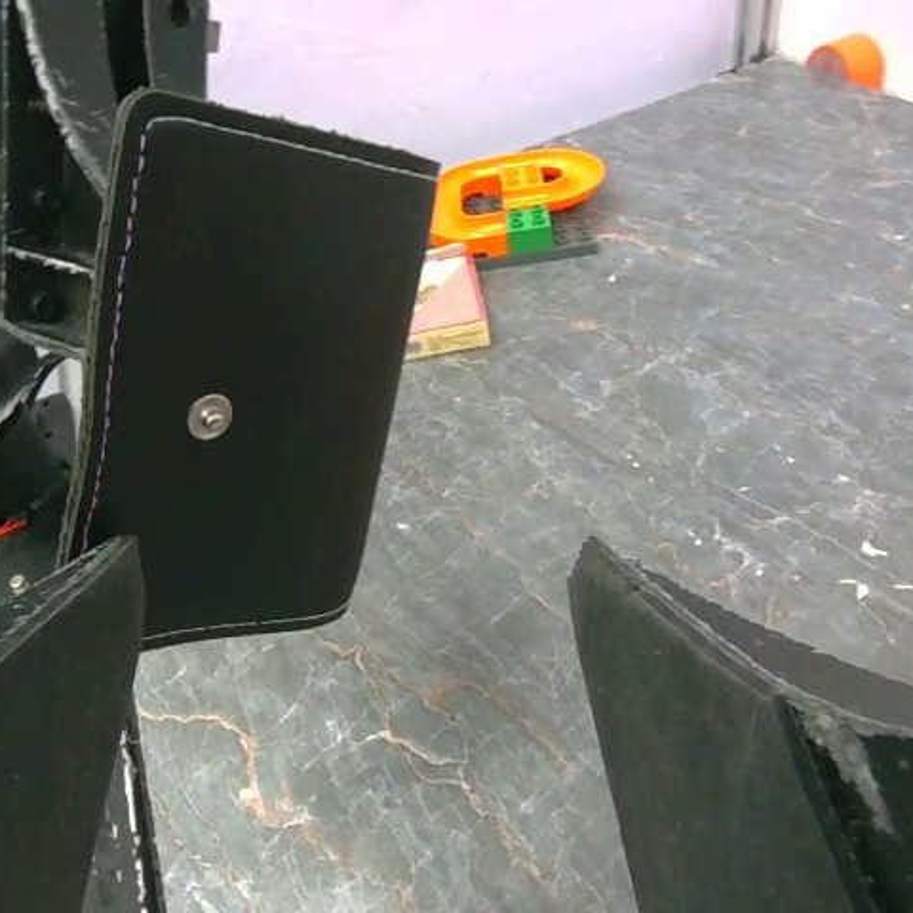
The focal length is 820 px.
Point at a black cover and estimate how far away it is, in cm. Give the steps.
Location: (265, 227)
Edge pixels: (181, 640), (284, 122)
Span in pixels = sqrt((284 - 181)**2 + (640 - 122)**2) = 528 px
True span ~ 10.9 cm
Distance from the camera = focal length * true span / span in pixels = 820 * 10.9 / 528 = 16.9 cm
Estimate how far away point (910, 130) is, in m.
0.636
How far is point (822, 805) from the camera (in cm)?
6.8
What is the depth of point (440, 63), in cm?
75.3
